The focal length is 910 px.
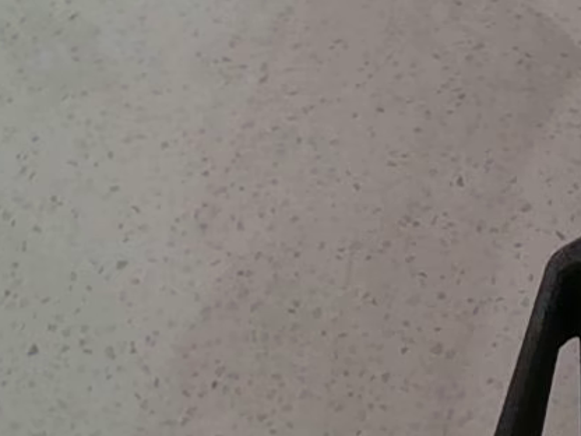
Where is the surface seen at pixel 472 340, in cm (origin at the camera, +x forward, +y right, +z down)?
(33.6, 6.8, 4.6)

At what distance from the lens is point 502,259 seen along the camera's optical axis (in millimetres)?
355

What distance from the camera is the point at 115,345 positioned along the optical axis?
0.38 m

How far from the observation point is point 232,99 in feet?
1.49

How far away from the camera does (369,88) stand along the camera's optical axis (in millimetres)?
436

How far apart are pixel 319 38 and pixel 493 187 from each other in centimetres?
13.4

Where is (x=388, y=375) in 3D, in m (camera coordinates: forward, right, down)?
(0.338, 0.036, 0.058)

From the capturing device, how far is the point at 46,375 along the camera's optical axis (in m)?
0.38

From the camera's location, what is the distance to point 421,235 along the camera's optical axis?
0.37 meters

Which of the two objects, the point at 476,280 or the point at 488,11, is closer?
the point at 476,280

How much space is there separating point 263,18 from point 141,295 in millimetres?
167

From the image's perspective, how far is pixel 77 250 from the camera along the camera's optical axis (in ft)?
1.38

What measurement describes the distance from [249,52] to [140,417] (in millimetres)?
196

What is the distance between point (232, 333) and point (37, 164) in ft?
0.47

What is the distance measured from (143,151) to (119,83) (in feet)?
0.17

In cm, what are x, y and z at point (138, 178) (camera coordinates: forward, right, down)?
(43.7, -6.4, -1.6)

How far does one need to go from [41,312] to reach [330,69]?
0.17m

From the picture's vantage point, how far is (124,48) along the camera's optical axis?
49.8cm

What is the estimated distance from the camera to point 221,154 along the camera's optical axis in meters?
0.43
